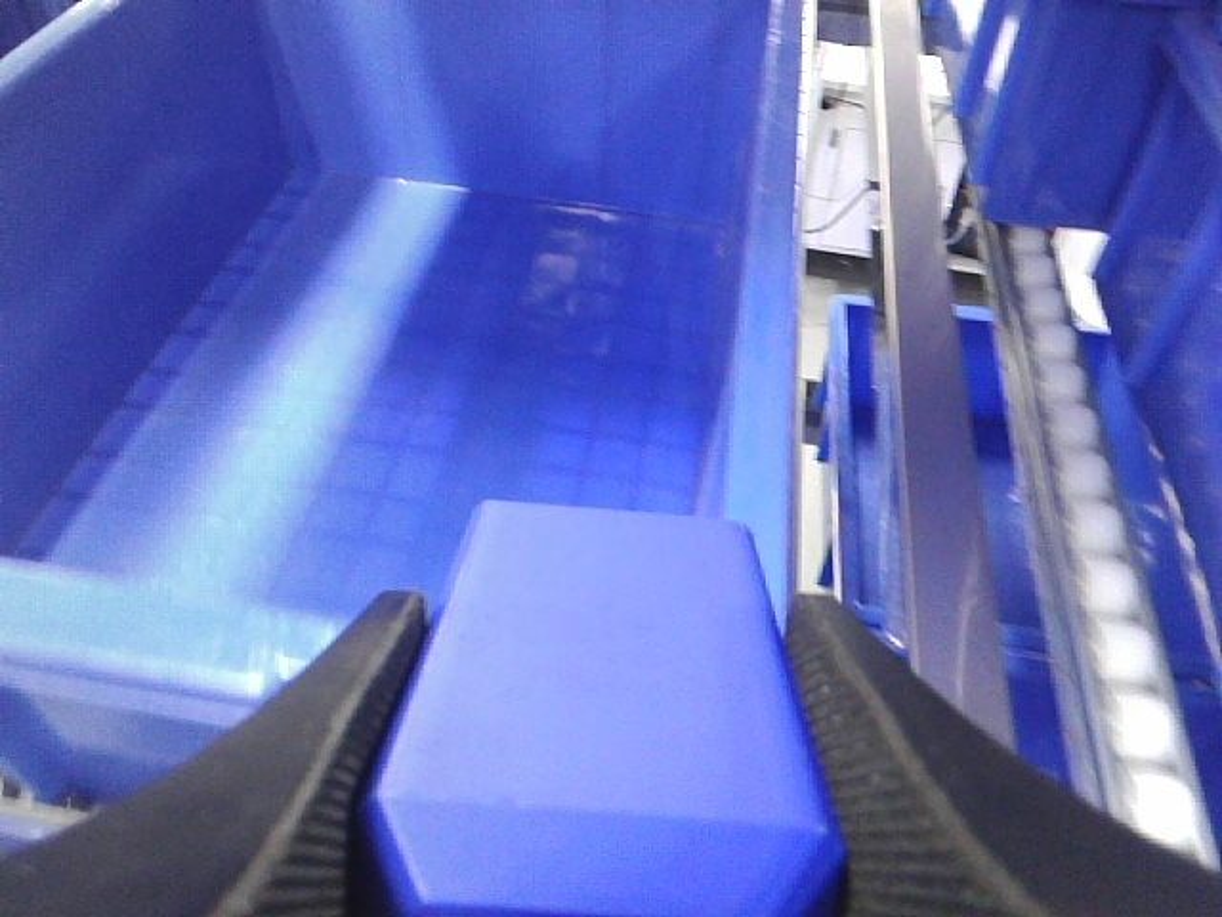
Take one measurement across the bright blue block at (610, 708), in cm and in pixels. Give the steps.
Physical size ≈ 3.9 cm
Edge pixels: (403, 708), (799, 708)
Size in pixels = 799 - 403 = 396 px
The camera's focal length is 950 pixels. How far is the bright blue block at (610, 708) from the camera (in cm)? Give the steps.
Distance = focal length * physical size / size in pixels = 950 * 3.9 / 396 = 9.4 cm
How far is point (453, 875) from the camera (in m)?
0.072
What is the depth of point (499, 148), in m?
0.637
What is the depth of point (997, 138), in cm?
63.3
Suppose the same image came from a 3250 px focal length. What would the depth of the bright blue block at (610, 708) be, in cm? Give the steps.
Distance = focal length * physical size / size in pixels = 3250 * 3.9 / 396 = 32.0 cm
